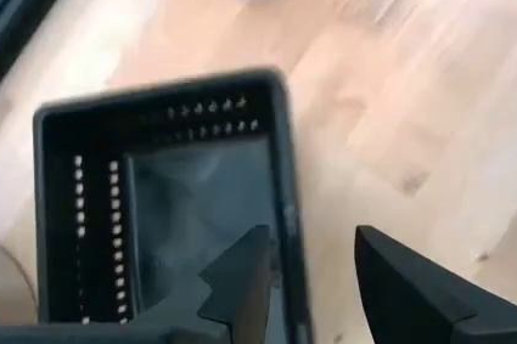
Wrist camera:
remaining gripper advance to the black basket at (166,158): 117mm
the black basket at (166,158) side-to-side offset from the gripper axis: Left: 74mm
